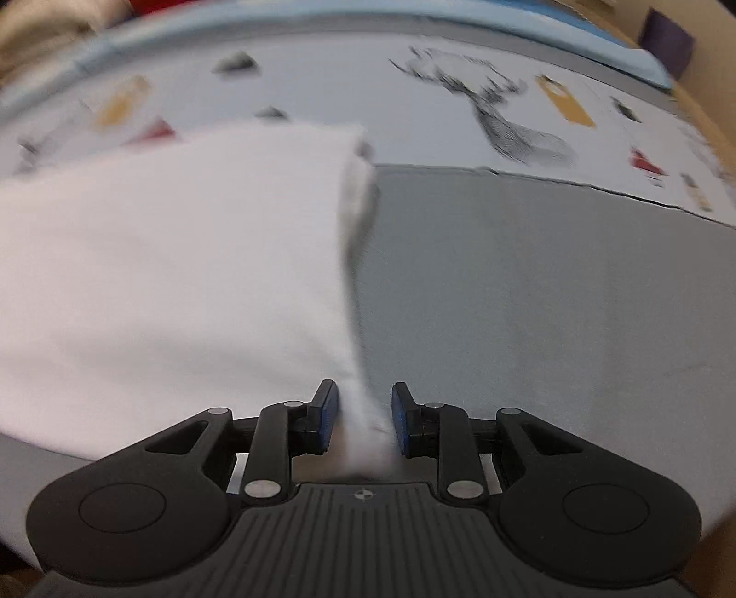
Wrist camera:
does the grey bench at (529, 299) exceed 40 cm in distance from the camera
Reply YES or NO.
NO.
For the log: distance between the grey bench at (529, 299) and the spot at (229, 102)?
They're about 35.4 cm apart.
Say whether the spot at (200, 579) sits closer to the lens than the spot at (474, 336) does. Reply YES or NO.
YES.
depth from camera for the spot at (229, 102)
Roughly 30.7 cm.
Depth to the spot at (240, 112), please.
Approximately 29.7 cm.
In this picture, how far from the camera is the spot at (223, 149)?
It's about 25.6 cm away.
